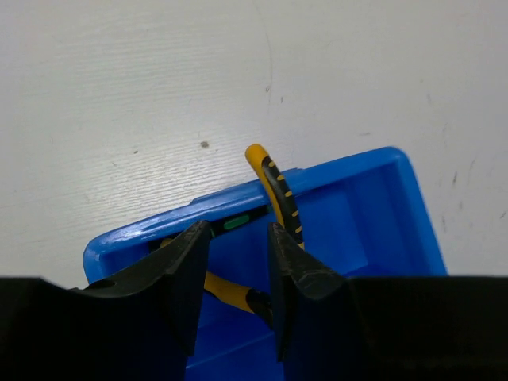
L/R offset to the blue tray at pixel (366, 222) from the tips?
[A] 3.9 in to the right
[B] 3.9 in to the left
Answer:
A
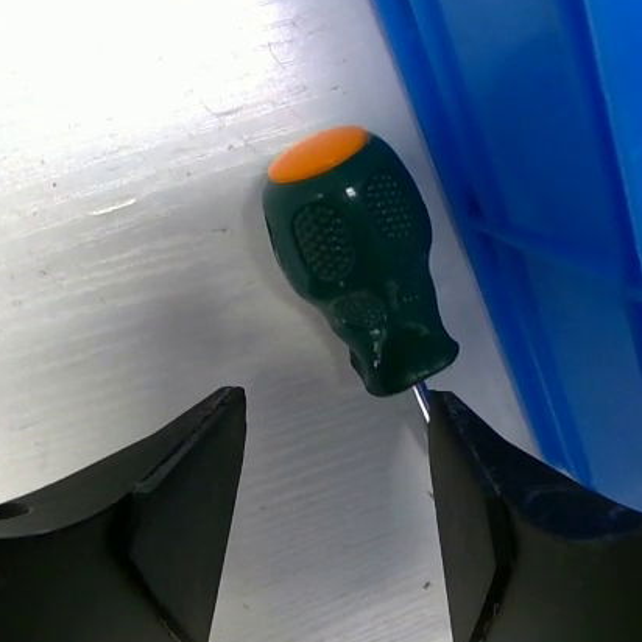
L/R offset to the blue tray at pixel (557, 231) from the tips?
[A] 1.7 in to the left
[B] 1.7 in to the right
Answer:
B
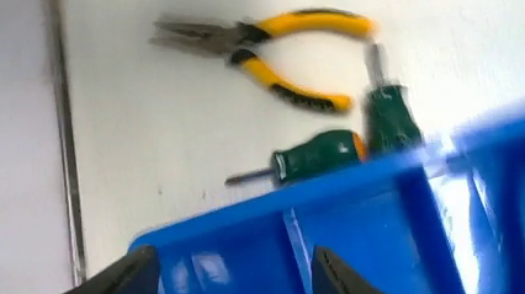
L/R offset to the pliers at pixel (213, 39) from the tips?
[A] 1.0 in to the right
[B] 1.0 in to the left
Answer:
B
